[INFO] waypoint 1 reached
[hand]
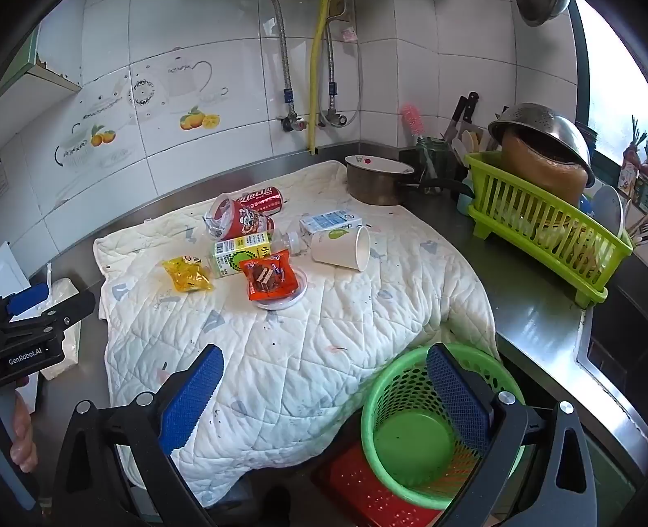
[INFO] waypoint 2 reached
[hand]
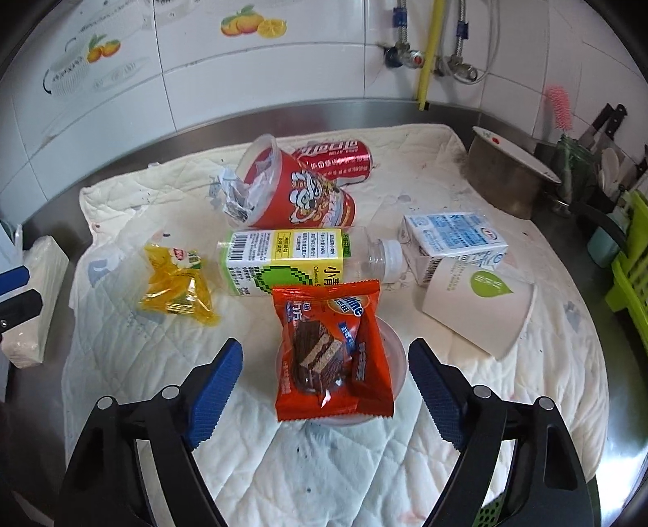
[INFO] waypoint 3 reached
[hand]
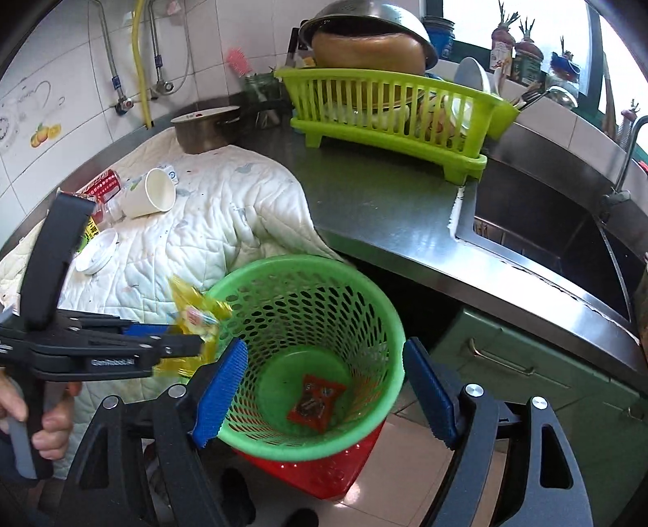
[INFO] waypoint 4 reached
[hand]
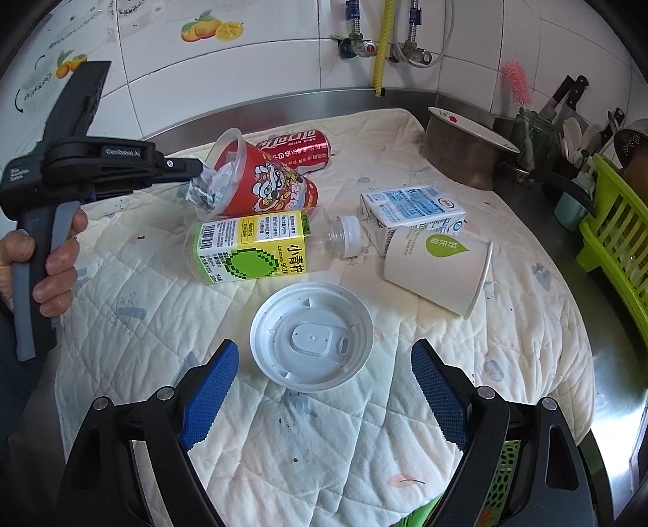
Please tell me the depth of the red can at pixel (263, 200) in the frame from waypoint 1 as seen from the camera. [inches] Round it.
22in
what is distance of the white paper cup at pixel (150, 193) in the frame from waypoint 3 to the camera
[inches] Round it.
12in
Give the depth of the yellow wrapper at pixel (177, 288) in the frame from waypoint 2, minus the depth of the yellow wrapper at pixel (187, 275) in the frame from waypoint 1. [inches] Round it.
-7in
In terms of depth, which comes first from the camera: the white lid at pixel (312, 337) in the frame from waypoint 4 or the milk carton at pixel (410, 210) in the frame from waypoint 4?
the white lid
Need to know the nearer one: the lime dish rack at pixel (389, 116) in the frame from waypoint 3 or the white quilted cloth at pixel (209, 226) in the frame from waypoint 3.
the white quilted cloth
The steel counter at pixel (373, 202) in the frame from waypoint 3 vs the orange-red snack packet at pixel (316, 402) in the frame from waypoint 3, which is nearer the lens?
the steel counter
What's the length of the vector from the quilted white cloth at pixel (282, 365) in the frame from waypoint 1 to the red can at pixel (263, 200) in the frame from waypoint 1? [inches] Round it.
15in
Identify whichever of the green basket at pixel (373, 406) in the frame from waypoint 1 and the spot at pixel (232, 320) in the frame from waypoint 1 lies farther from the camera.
the spot at pixel (232, 320) in the frame from waypoint 1
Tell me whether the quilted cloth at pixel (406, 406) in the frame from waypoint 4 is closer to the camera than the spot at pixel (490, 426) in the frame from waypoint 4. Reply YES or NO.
NO
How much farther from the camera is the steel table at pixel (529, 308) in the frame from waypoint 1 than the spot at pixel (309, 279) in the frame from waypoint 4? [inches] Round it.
4in
